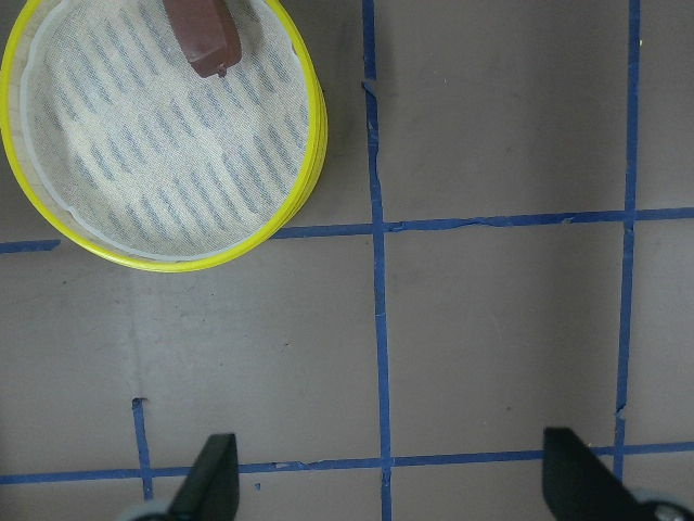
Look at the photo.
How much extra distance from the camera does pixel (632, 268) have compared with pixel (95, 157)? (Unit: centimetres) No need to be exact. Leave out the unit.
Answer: 10
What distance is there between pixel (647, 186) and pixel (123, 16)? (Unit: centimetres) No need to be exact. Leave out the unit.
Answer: 47
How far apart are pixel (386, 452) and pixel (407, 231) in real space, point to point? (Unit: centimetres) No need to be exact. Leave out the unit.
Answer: 22
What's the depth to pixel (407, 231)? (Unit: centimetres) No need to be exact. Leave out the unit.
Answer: 48
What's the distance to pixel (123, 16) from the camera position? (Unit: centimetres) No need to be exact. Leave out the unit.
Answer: 37
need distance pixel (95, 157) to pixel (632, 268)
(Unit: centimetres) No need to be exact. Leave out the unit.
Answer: 48
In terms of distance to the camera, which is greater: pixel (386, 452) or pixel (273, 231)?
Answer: pixel (386, 452)
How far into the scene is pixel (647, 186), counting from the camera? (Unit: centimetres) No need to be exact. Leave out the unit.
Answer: 47
